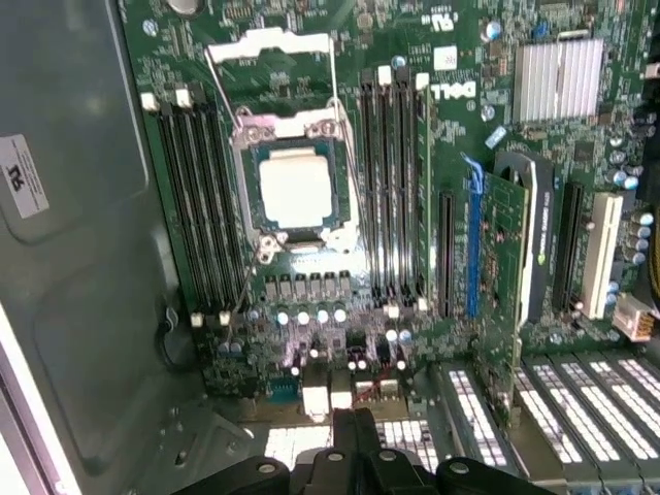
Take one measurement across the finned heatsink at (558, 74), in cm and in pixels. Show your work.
Physical size ≈ 4.1 cm
Opposite edges: (555, 42), (563, 117)
Size in the image = √((563 - 555)² + (117 - 42)²) = 75 px
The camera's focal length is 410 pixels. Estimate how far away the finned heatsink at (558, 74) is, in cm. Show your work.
Depth = focal length × physical size / size in the image = 410 × 4.1 / 75 = 22.4 cm
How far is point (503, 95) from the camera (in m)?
0.242
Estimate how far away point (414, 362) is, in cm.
30.9
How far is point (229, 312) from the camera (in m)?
0.279
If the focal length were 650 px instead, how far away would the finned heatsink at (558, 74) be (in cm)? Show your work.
Depth = focal length × physical size / size in the image = 650 × 4.1 / 75 = 35.5 cm
